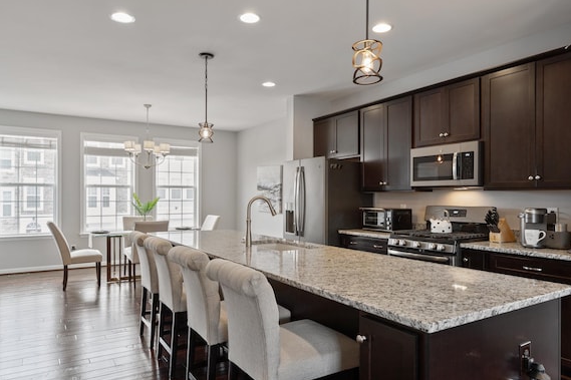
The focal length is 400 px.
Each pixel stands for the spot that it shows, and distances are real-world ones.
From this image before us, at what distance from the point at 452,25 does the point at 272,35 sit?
151 cm

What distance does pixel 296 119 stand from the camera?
561 centimetres

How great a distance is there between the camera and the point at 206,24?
10.8 ft

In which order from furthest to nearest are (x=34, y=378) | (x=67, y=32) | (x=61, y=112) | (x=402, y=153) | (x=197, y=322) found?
1. (x=61, y=112)
2. (x=402, y=153)
3. (x=67, y=32)
4. (x=34, y=378)
5. (x=197, y=322)

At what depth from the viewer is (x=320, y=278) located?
5.87 feet

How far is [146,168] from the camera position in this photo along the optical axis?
24.8 ft

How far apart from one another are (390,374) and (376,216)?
3.41m

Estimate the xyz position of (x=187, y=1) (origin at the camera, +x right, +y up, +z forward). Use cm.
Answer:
(-71, 137, 291)

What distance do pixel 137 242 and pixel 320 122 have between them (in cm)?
325

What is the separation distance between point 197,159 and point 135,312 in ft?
14.1

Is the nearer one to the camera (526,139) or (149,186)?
(526,139)

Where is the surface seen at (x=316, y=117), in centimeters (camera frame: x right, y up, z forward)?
(45, 104, 575)

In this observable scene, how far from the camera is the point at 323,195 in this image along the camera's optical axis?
4716 mm

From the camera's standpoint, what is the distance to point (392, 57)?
4056 mm

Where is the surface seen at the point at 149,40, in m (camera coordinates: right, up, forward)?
(-1.23, 1.35, 3.62)

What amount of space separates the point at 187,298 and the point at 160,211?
5700 mm

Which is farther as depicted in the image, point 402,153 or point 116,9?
point 402,153

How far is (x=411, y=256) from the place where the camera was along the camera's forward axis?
12.1ft

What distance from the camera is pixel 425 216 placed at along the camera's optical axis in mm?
4428

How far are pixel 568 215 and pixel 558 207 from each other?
0.10 m

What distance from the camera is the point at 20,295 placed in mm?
5116

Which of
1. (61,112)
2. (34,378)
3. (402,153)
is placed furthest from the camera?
(61,112)

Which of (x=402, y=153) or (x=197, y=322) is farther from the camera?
(x=402, y=153)
